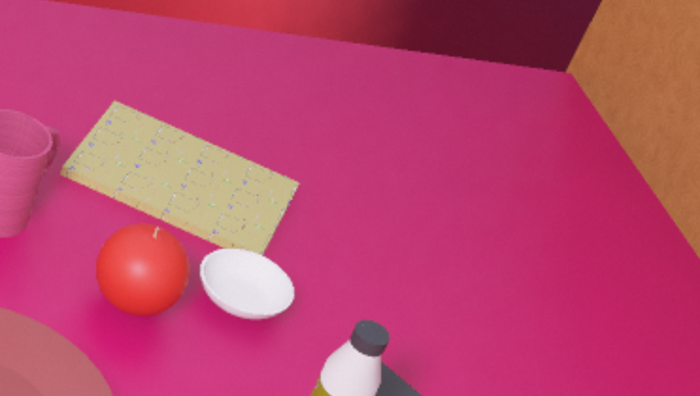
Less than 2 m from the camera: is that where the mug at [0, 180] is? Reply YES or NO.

YES.

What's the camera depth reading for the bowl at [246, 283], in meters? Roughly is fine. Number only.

1.5

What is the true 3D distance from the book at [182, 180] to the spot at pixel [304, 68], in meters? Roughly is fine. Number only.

0.3

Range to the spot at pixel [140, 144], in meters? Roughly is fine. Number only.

1.6

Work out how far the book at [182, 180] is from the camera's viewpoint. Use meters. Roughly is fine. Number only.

1.6

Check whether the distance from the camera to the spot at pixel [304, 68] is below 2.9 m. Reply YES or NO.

YES.

